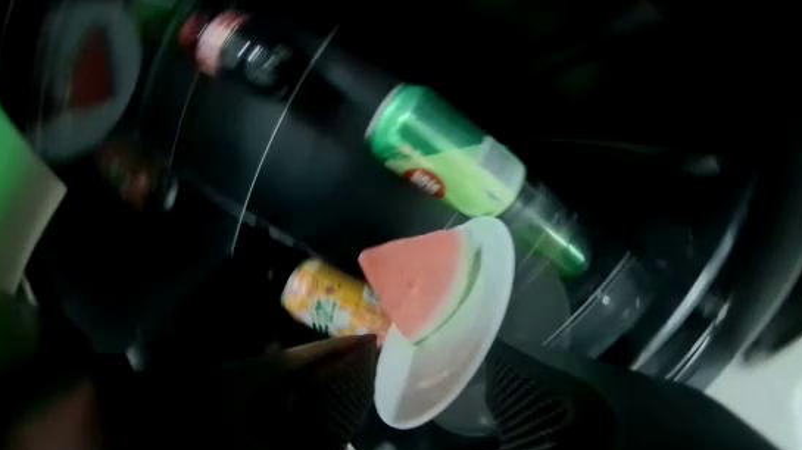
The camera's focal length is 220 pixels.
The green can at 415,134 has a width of 5.5 centimetres.
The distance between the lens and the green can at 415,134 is 12.8 centimetres.
